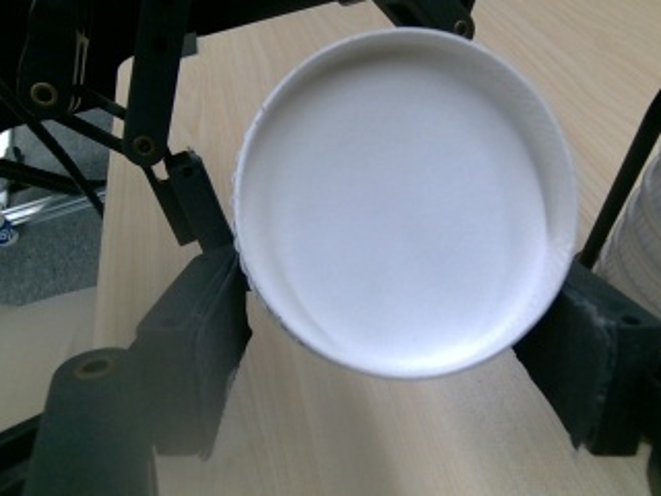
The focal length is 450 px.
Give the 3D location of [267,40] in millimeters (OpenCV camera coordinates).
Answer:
(-63, -209, 449)

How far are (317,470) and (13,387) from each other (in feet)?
0.867

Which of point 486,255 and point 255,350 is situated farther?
point 255,350

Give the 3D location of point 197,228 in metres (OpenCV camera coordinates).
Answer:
(-0.036, -0.005, 0.122)

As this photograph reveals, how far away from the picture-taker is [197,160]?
0.382 feet

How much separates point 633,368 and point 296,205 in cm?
5.9

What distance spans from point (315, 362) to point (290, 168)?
0.168 meters

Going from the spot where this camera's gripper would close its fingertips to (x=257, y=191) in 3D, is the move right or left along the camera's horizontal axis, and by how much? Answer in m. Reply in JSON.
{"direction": "left", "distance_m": 0.022}

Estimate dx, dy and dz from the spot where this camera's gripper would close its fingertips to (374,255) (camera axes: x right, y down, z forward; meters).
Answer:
(-0.003, -0.005, -0.036)

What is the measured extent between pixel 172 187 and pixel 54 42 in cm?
4.1

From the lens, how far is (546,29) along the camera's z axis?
38.7 centimetres

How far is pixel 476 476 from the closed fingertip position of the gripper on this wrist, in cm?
12.6

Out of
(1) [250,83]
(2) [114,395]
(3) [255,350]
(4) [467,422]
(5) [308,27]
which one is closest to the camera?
(2) [114,395]

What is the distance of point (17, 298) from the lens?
4.001ft

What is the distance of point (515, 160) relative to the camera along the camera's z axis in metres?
0.076

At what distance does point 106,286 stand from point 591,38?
41.9 cm

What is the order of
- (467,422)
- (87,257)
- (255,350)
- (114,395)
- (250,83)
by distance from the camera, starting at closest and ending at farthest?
(114,395) → (467,422) → (255,350) → (250,83) → (87,257)

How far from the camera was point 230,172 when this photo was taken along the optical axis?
1.089 feet

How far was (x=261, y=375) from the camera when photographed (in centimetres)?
22.7

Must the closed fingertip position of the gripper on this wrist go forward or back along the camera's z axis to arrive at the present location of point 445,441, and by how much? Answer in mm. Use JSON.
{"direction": "forward", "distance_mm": 84}

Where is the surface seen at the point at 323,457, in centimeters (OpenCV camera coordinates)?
(-0.3, 9.3, 19.8)

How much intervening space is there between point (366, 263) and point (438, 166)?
0.80 inches

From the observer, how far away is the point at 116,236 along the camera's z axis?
305 millimetres

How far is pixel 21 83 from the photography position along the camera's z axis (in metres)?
0.101

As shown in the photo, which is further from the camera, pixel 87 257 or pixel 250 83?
pixel 87 257

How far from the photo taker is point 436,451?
7.62 inches

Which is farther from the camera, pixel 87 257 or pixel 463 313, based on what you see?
pixel 87 257
